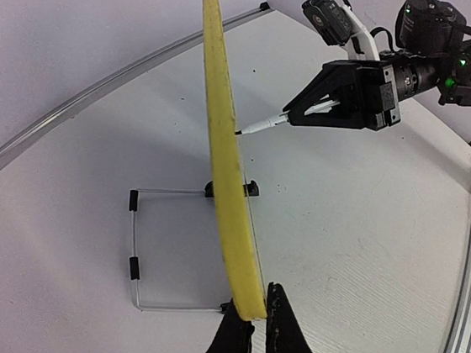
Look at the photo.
> Robot self-check: advance 13 cm in gripper direction; still short of the white marker located at x=279, y=119? Write 1 for yes and 0 for no.
1
> Where does the white marker located at x=279, y=119 sit laterally compared with the fingertips, in cm?
right: 1.6
